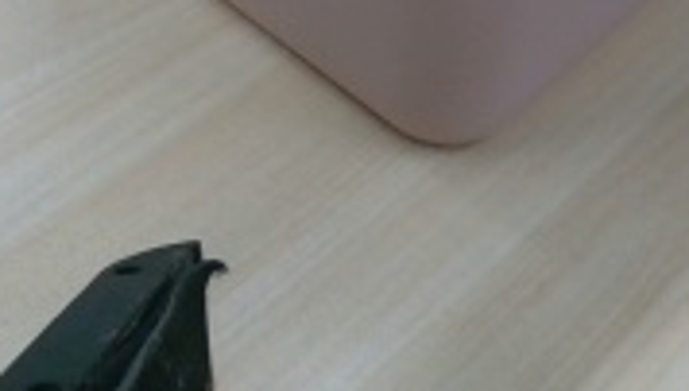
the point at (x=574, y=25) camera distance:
20.0 centimetres
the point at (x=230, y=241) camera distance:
19.4 centimetres
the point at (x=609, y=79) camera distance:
21.9 centimetres
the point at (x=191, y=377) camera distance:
9.4 centimetres
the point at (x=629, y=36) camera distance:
22.7 centimetres
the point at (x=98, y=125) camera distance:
21.5 centimetres
